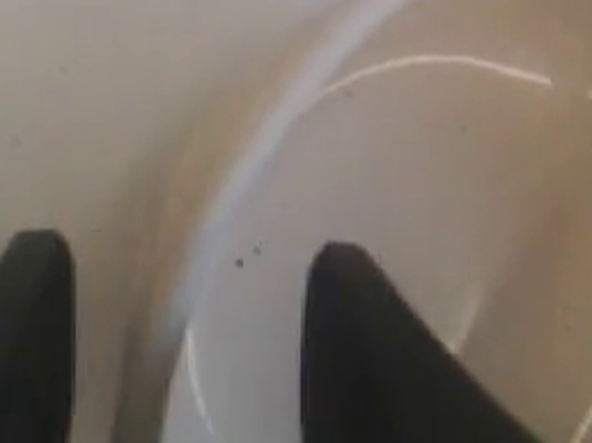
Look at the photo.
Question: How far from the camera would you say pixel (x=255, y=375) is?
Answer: 15.7 cm

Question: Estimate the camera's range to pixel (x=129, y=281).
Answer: 15.4 cm

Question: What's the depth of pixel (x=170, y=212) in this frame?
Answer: 15.3 cm

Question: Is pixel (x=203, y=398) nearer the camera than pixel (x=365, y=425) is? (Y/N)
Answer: N

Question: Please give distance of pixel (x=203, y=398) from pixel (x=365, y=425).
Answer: 5.9 cm

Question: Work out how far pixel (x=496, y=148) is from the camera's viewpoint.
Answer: 16.9 cm

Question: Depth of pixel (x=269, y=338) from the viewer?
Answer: 15.7 cm

